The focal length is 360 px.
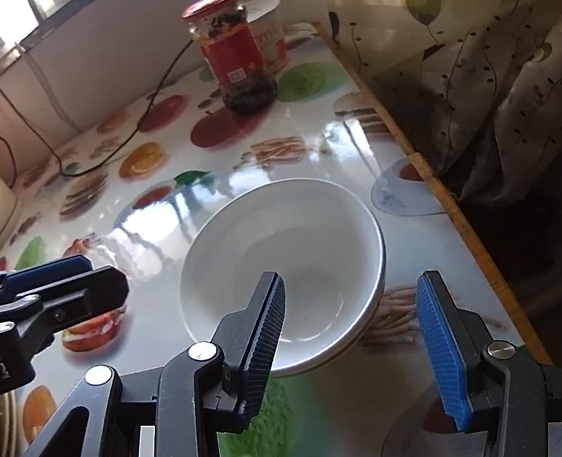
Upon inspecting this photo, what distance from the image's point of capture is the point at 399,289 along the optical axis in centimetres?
20.5

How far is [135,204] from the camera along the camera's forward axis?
0.37m

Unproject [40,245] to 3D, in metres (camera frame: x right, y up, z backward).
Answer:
(-0.328, -0.032, -0.414)

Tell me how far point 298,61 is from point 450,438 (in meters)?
0.45

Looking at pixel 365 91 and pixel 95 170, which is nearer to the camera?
pixel 365 91

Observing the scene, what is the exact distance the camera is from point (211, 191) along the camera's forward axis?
33.4 centimetres

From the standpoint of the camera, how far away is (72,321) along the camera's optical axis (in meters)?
0.13

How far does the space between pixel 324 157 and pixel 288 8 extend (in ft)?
1.18

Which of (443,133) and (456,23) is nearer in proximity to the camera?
(456,23)

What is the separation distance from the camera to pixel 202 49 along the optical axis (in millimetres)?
341

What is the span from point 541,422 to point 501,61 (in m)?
0.43

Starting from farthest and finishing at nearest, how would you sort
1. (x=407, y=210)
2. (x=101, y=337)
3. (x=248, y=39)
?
(x=248, y=39) → (x=101, y=337) → (x=407, y=210)

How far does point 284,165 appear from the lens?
0.32 metres

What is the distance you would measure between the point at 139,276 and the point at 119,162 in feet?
0.71

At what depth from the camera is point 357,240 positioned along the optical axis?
0.592 ft

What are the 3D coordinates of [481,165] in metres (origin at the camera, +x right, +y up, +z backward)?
(0.253, 0.076, -0.406)

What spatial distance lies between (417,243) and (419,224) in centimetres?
1.4

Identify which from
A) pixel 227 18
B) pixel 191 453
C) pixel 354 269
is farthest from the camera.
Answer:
pixel 227 18

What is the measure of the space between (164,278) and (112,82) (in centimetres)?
44.5

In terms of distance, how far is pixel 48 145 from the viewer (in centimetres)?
61.0

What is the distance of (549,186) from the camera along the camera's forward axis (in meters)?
0.42

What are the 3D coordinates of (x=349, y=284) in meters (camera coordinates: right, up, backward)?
(0.035, -0.029, -0.186)

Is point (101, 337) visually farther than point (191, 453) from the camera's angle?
Yes
